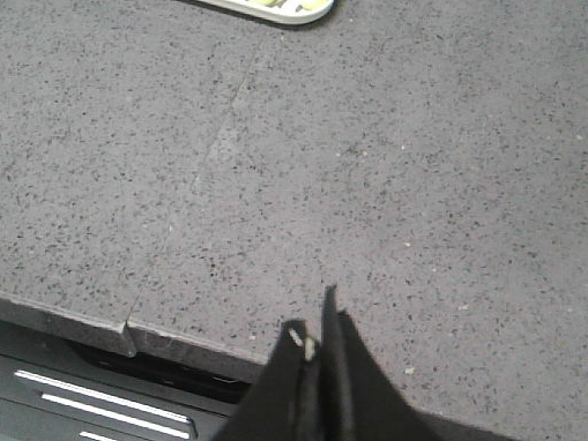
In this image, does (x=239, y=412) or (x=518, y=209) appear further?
(x=518, y=209)

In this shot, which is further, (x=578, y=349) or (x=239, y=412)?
(x=578, y=349)

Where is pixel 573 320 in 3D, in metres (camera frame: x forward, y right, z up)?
(0.303, 0.149, -0.053)

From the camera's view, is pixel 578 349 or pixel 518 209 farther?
pixel 518 209

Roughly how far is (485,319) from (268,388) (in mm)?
240

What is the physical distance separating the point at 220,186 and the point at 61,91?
0.398 feet

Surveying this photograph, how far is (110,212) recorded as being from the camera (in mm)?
316

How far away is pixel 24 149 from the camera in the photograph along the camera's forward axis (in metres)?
0.33

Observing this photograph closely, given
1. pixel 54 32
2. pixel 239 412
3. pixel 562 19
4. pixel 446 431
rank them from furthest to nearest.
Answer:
1. pixel 562 19
2. pixel 54 32
3. pixel 446 431
4. pixel 239 412

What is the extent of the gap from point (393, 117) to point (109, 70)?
0.19 meters

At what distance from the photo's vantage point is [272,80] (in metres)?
0.38

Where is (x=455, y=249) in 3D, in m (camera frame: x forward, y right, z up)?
(0.321, 0.092, -0.017)

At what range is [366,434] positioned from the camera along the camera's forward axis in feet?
0.24

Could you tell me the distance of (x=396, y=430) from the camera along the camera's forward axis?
0.244ft

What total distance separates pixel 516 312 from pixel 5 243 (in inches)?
10.70

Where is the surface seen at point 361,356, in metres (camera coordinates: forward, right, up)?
(0.095, 0.011, -0.023)

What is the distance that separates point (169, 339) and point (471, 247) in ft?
0.57

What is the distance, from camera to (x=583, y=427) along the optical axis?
274mm

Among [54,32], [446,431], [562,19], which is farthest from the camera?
[562,19]

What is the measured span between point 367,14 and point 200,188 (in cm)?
19.9

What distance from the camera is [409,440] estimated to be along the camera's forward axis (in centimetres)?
7.2

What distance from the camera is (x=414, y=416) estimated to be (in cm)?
7.8

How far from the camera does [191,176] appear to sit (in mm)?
333
